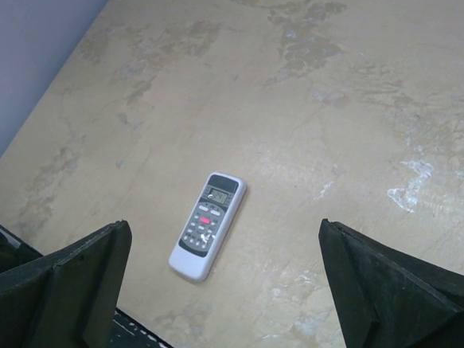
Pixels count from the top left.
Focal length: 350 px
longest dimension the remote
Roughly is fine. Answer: 134mm
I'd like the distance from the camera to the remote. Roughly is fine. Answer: 432mm
